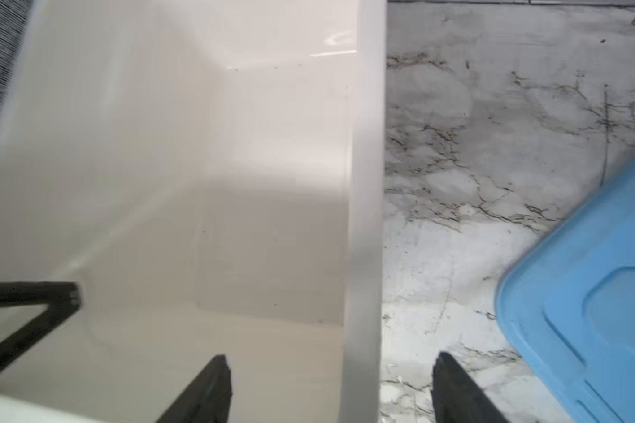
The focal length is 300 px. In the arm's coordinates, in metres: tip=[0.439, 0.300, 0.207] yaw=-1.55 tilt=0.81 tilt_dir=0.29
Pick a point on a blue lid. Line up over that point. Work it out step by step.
Blue lid: pixel (632, 299)
Going straight down, the gripper lands at: (337, 362)
Error right in the picture ≈ 0.180 m
Error up in the picture ≈ 0.020 m
Picture right, in the arm's axes = (cos(yaw), sin(yaw)) = (cos(-1.55), sin(-1.55)) = (0.021, -1.000)
Picture up, in the arm's axes = (-sin(yaw), cos(yaw)) = (1.000, 0.021)
Move = error right · picture right + error up · picture up = 0.180 · (0.021, -1.000) + 0.020 · (1.000, 0.021) = (0.024, -0.180) m
New position = tip + move = (0.439, 0.300) + (0.024, -0.180) = (0.463, 0.120) m
Length of the move = √(0.024² + (-0.180)²) = 0.182 m
Lined up to begin with (within 0.02 m)? 0.182 ≥ 0.02, so no
